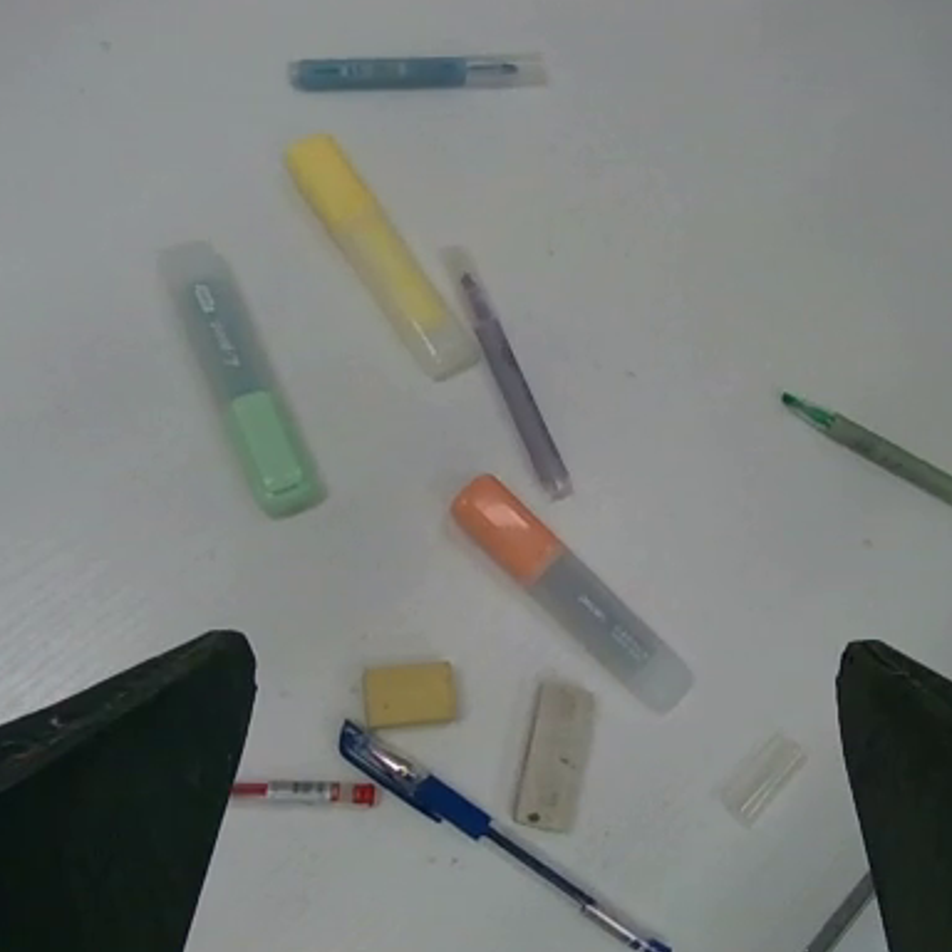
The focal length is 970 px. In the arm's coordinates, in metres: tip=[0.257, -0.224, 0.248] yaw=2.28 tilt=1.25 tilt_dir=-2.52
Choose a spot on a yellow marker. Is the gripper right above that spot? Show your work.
Yellow marker: pixel (323, 172)
Spot straight below the gripper: (405, 799)
Error right in the image ≈ -0.054 m
Error up in the image ≈ 0.252 m
Image right, in the arm's axes = (cos(yaw), sin(yaw)) = (cos(2.28), sin(2.28)) = (-0.651, 0.759)
Image up, in the arm's axes = (-sin(yaw), cos(yaw)) = (-0.759, -0.651)
Move = error right · image right + error up · image up = -0.054 · (-0.651, 0.759) + 0.252 · (-0.759, -0.651) = (-0.156, -0.205) m
Goal = tip + move = (0.257, -0.224) + (-0.156, -0.205) = (0.101, -0.429) m
Length of the move = √((-0.156)² + (-0.205)²) = 0.258 m
Lined up (within 0.02 m)? 0.258 ≥ 0.02, so no
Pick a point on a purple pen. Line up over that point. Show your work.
Purple pen: pixel (549, 467)
Spot straight below the gripper: (405, 799)
Error right in the image ≈ 0.049 m
Error up in the image ≈ 0.134 m
Image right, in the arm's axes = (cos(yaw), sin(yaw)) = (cos(2.28), sin(2.28)) = (-0.651, 0.759)
Image up, in the arm's axes = (-sin(yaw), cos(yaw)) = (-0.759, -0.651)
Move = error right · image right + error up · image up = 0.049 · (-0.651, 0.759) + 0.134 · (-0.759, -0.651) = (-0.134, -0.050) m
Goal = tip + move = (0.257, -0.224) + (-0.134, -0.050) = (0.123, -0.274) m
Length of the move = √((-0.134)² + (-0.050)²) = 0.143 m
Lined up before the move (within 0.02 m)? 0.143 ≥ 0.02, so no
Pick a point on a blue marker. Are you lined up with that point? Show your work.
Blue marker: pixel (417, 70)
Spot straight below the gripper: (405, 799)
Error right in the image ≈ -0.018 m
Error up in the image ≈ 0.326 m
Image right, in the arm's axes = (cos(yaw), sin(yaw)) = (cos(2.28), sin(2.28)) = (-0.651, 0.759)
Image up, in the arm's axes = (-sin(yaw), cos(yaw)) = (-0.759, -0.651)
Move = error right · image right + error up · image up = -0.018 · (-0.651, 0.759) + 0.326 · (-0.759, -0.651) = (-0.236, -0.226) m
Goal = tip + move = (0.257, -0.224) + (-0.236, -0.226) = (0.021, -0.450) m
Length of the move = √((-0.236)² + (-0.226)²) = 0.327 m
Lined up (within 0.02 m)? 0.327 ≥ 0.02, so no
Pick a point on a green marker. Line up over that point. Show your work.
Green marker: pixel (863, 442)
Spot straight below the gripper: (405, 799)
Error right in the image ≈ 0.199 m
Error up in the image ≈ 0.166 m
Image right, in the arm's axes = (cos(yaw), sin(yaw)) = (cos(2.28), sin(2.28)) = (-0.651, 0.759)
Image up, in the arm's axes = (-sin(yaw), cos(yaw)) = (-0.759, -0.651)
Move = error right · image right + error up · image up = 0.199 · (-0.651, 0.759) + 0.166 · (-0.759, -0.651) = (-0.256, 0.043) m
Goal = tip + move = (0.257, -0.224) + (-0.256, 0.043) = (0.001, -0.181) m
Length of the move = √((-0.256)² + 0.043²) = 0.260 m
Lined up before the move (within 0.02 m)? 0.260 ≥ 0.02, so no
